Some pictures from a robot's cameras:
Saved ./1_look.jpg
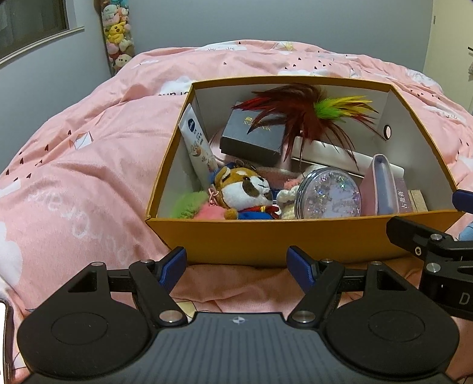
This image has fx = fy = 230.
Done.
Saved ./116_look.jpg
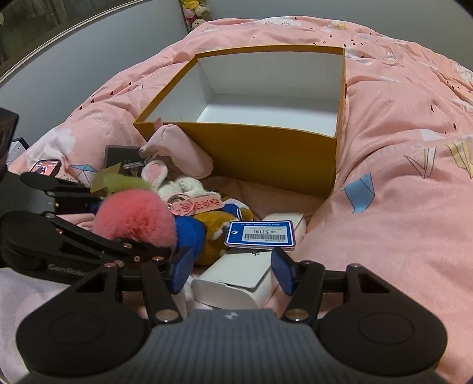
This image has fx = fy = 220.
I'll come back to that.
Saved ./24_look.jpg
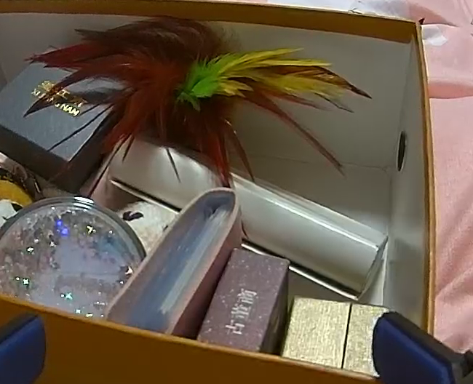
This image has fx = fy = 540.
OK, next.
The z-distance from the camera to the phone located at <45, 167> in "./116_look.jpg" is 27 centimeters.
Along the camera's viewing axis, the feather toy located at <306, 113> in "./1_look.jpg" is 27 centimeters out.
